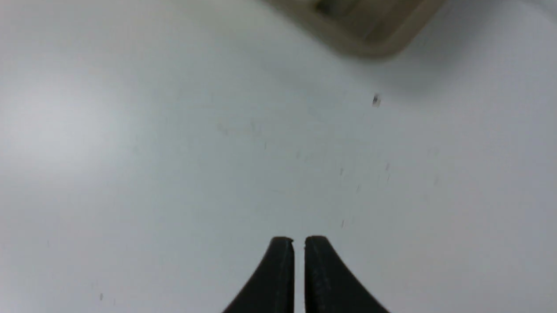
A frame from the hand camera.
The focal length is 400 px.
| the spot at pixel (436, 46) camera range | 0.42 metres |
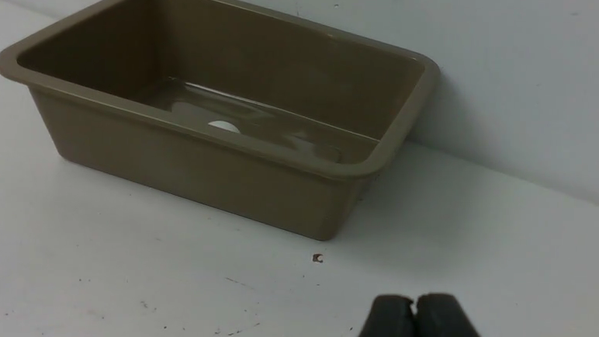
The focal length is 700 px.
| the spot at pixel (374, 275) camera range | 0.53 metres |
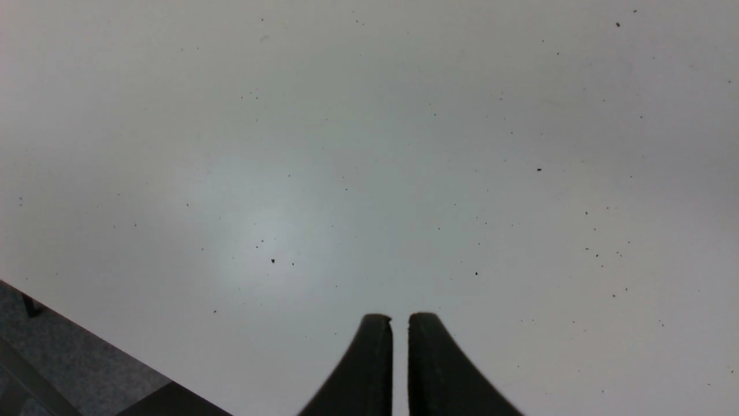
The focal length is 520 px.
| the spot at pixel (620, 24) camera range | 0.28 metres |
